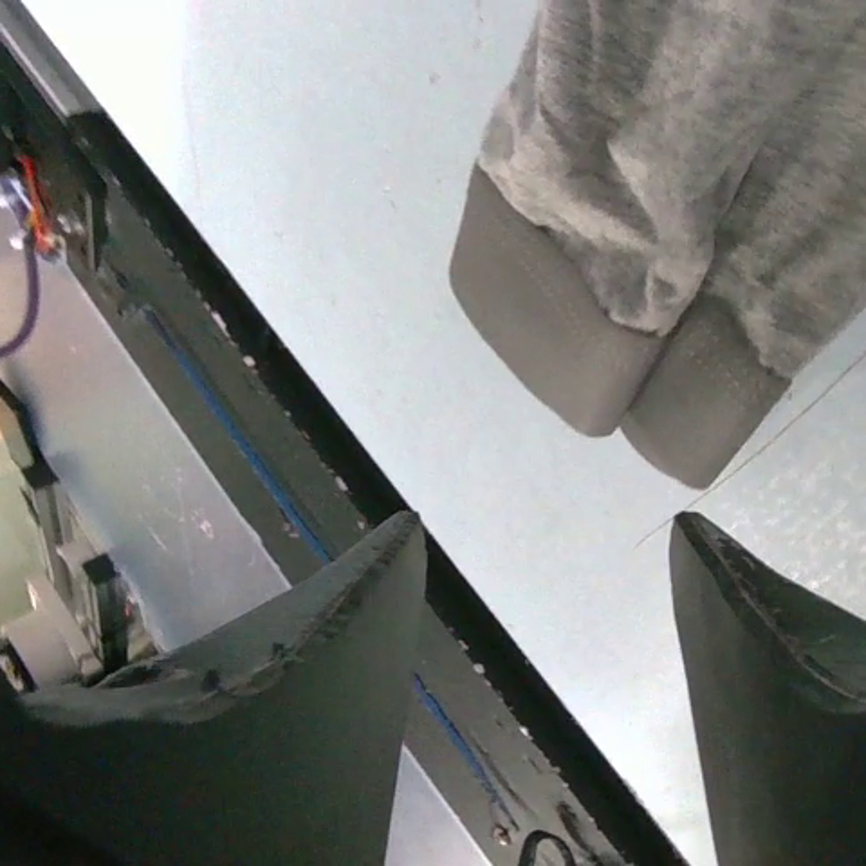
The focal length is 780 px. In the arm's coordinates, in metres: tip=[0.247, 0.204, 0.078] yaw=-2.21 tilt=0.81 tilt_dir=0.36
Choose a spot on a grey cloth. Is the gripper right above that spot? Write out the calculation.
Grey cloth: pixel (738, 143)
Spot straight below the gripper: (646, 462)
Gap right in the image ≈ 0.021 m
Gap up in the image ≈ 0.069 m
Image right, in the arm's axes = (cos(yaw), sin(yaw)) = (cos(-2.21), sin(-2.21)) = (-0.597, -0.803)
Image up, in the arm's axes = (-sin(yaw), cos(yaw)) = (0.803, -0.597)
Move = gap right * image right + gap up * image up = 0.021 * (-0.597, -0.803) + 0.069 * (0.803, -0.597) = (0.043, -0.058) m
Goal = tip + move = (0.247, 0.204) + (0.043, -0.058) = (0.290, 0.146) m
Distance to move = sqrt(0.043^2 + (-0.058)^2) = 0.072 m
Lined up (within 0.02 m)? 0.072 >= 0.02, so no
